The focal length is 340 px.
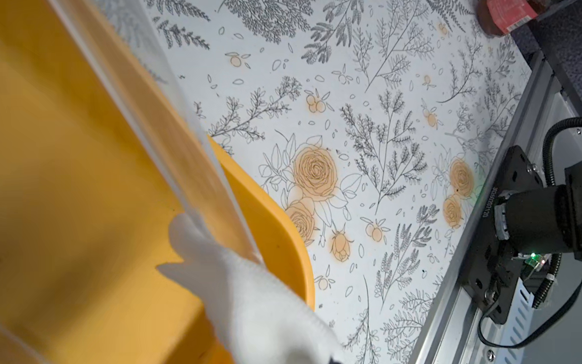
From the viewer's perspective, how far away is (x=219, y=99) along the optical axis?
232mm

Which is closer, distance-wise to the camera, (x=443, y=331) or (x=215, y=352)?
(x=215, y=352)

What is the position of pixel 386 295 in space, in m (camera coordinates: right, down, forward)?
(0.078, 0.085, 0.265)

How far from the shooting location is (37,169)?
175mm

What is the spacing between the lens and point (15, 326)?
160mm

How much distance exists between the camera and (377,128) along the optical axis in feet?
0.976

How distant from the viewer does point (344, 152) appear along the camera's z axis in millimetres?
274

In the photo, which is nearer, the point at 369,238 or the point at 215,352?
the point at 215,352

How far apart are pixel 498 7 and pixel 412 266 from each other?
325mm

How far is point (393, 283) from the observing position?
271 mm

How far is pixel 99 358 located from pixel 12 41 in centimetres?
14.7

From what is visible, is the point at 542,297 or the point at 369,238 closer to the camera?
the point at 369,238

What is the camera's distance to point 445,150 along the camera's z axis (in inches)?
13.30

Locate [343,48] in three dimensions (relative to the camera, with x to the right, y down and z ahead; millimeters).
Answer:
(48, -110, 297)

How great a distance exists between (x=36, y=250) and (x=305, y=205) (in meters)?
0.152

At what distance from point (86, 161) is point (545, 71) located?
615 mm

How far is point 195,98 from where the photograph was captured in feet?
0.734
